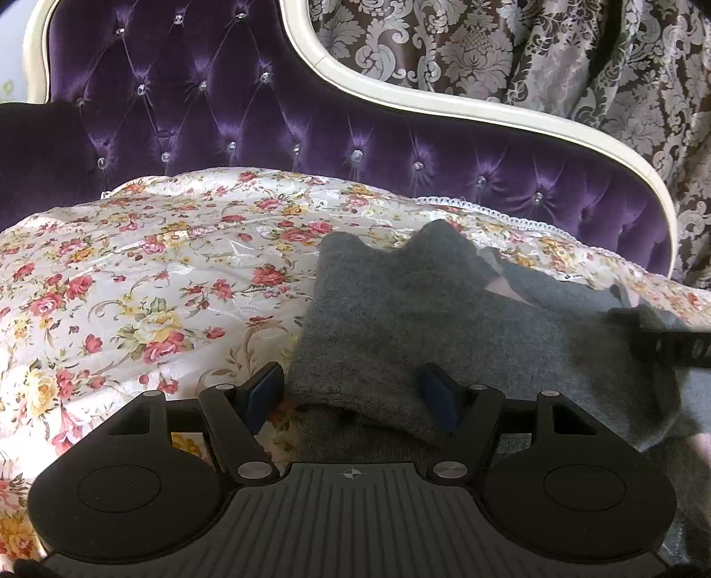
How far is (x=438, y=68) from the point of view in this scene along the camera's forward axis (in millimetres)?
427

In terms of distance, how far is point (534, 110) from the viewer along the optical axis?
0.391 m

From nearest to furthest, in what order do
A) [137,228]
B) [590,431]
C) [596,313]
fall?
[590,431] → [596,313] → [137,228]

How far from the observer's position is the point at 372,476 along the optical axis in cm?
6.1

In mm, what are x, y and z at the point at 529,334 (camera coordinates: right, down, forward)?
(100, 21, 165)

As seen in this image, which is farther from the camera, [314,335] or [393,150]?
[393,150]

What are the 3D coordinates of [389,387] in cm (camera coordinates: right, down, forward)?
(1.5, 3.5, 12.3)

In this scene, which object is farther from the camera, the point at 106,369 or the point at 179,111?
the point at 179,111

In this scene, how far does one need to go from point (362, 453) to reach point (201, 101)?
48.3 centimetres

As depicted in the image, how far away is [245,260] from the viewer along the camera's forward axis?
0.221 m

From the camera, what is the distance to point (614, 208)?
1.279 feet

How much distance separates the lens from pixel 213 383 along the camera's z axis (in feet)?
0.425

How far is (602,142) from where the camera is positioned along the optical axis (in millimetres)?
369

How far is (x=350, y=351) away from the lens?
5.32 inches

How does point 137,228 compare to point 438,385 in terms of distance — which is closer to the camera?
point 438,385

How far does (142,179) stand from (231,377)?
0.392 meters

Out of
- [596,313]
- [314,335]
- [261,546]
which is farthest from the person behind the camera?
[596,313]

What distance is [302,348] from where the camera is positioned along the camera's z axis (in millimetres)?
134

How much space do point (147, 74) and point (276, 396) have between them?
48.8 cm

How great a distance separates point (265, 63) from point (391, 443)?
1.607 ft

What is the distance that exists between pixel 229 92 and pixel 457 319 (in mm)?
438

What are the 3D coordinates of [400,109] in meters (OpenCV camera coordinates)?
(0.071, -0.266, 0.413)

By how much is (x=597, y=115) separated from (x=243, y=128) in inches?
21.28
